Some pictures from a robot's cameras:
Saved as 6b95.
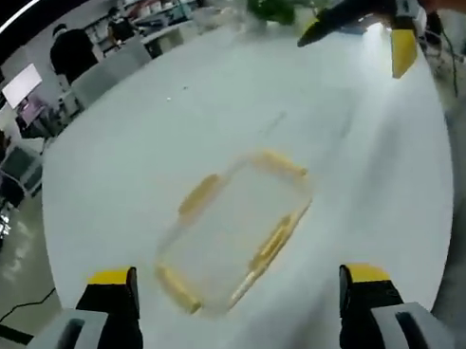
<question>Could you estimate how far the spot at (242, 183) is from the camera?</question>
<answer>About 0.247 m.</answer>
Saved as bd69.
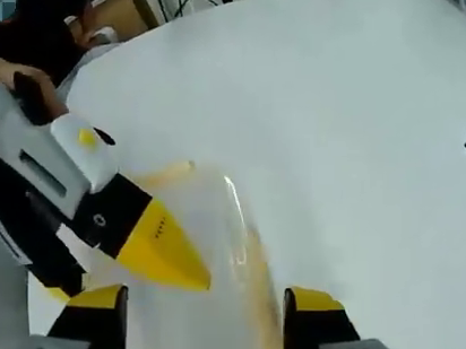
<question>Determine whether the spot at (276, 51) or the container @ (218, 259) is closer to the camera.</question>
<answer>The container @ (218, 259).</answer>
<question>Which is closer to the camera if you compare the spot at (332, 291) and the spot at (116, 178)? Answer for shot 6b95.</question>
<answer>The spot at (332, 291).</answer>
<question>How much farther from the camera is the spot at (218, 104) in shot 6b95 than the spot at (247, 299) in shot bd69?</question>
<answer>0.206 m.</answer>
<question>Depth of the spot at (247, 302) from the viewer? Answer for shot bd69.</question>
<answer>About 0.171 m.</answer>
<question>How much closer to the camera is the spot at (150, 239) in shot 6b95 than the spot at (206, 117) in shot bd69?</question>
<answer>0.046 m.</answer>
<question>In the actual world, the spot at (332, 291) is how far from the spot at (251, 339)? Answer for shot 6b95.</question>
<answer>About 0.086 m.</answer>
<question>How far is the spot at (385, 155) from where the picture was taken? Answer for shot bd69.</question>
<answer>About 0.208 m.</answer>
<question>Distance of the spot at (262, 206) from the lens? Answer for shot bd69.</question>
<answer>About 0.210 m.</answer>
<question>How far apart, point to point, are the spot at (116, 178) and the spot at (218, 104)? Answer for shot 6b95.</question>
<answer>About 0.240 m.</answer>
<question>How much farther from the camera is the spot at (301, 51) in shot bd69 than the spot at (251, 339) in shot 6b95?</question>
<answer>0.171 m.</answer>
